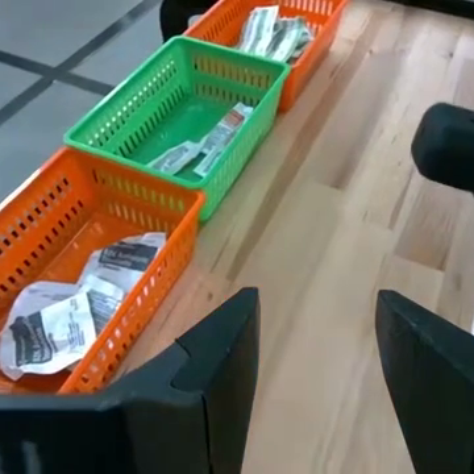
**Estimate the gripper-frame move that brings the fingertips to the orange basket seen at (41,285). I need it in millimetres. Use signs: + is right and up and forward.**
-173, -68, 156

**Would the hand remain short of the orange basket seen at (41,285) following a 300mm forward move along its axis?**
No.

